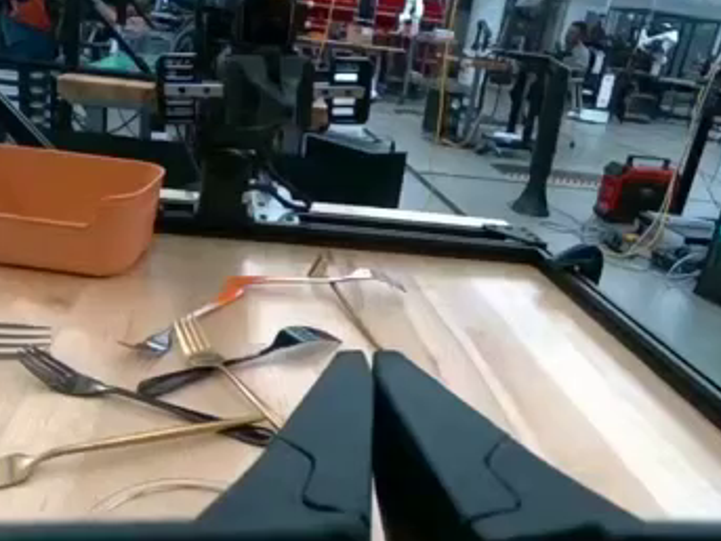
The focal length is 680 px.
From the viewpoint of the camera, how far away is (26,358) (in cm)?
43.5

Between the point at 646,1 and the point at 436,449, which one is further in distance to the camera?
the point at 646,1

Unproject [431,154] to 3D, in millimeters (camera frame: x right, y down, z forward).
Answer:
(528, -874, 5263)

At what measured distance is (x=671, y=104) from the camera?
5410 millimetres

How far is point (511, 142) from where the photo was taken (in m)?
5.44

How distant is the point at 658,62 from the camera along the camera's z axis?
5.10 metres

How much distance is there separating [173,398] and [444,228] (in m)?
0.51

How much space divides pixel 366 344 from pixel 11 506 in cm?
29.8

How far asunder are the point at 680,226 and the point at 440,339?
438.8 cm

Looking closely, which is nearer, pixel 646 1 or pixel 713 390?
pixel 713 390

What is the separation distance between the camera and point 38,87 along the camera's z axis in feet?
6.41

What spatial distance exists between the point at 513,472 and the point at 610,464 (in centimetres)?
41.0

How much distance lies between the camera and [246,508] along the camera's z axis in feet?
0.19

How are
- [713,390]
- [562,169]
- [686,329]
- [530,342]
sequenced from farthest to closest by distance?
[562,169] > [686,329] > [530,342] > [713,390]

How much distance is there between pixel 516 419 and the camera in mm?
475

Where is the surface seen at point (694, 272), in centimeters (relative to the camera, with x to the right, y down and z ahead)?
(199.6, 1.6, 427.3)

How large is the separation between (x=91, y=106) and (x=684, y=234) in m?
3.76

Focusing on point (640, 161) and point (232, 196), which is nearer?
point (232, 196)

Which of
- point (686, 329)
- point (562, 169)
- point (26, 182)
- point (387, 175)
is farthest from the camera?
point (562, 169)

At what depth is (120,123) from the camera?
6.478ft

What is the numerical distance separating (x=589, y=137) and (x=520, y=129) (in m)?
0.54

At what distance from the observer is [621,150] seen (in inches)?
207.67

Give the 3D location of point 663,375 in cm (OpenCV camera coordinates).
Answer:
(24.8, 8.7, 58.1)
